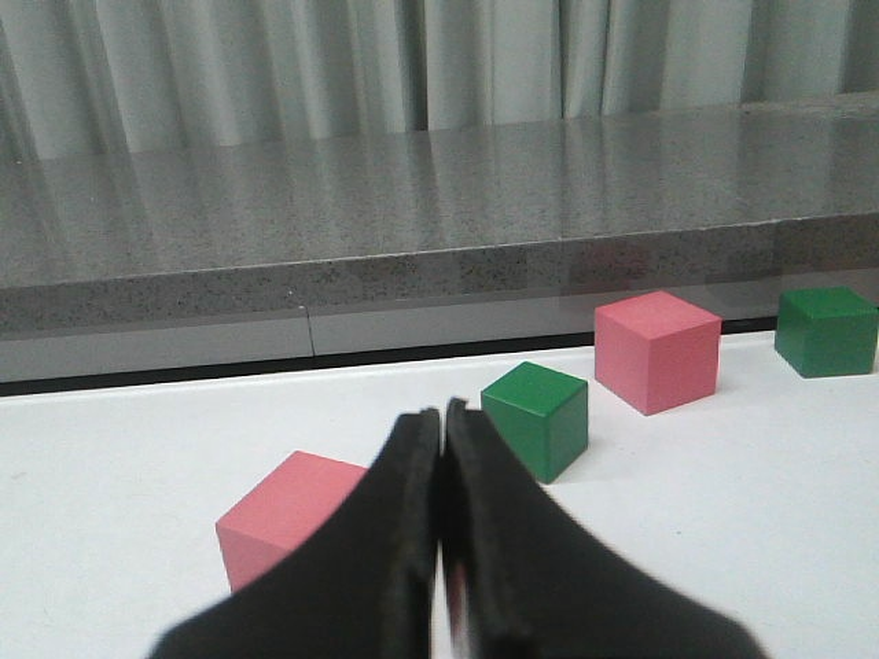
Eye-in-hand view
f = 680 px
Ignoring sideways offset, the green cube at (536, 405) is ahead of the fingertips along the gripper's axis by 0.250 m.
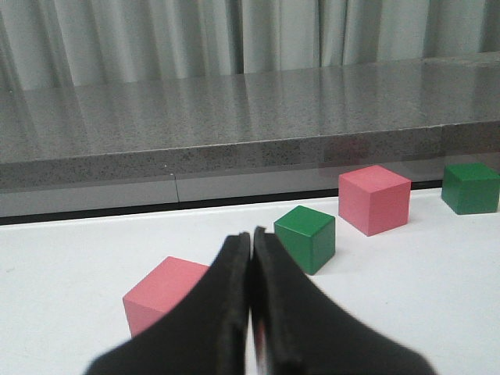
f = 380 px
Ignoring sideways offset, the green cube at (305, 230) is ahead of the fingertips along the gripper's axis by 0.249 m.
